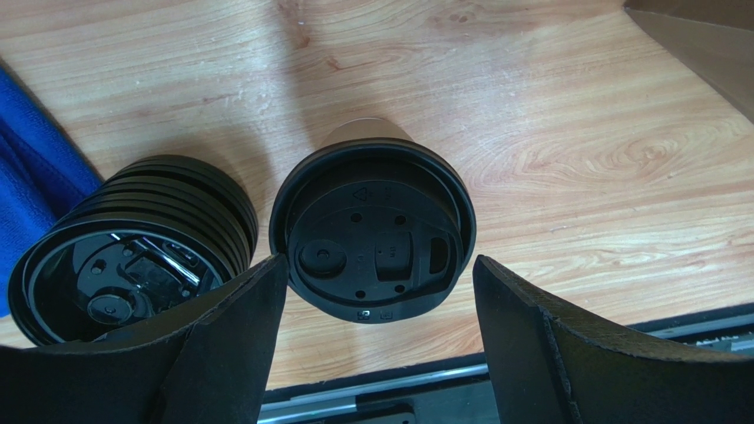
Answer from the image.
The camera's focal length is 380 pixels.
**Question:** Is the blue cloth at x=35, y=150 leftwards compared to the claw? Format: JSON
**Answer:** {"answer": true}

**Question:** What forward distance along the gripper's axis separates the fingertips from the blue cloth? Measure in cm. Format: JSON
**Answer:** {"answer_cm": 8.5}

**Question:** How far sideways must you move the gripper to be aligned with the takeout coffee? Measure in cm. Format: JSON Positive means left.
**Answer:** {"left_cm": 0.3}

